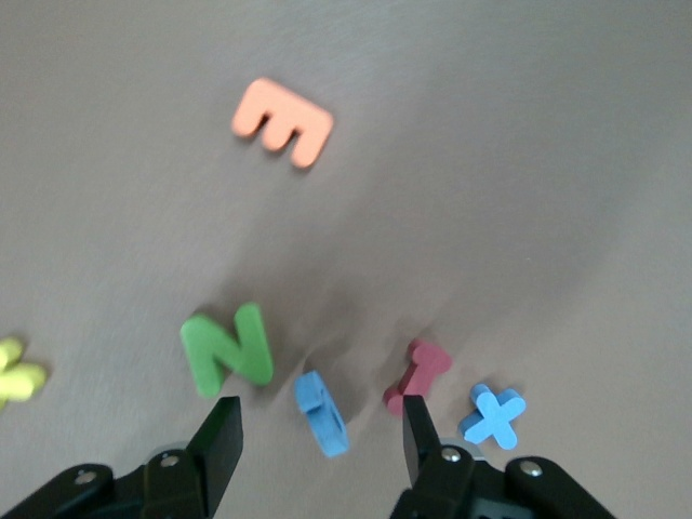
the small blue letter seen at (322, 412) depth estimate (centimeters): 16
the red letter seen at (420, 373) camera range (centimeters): 17
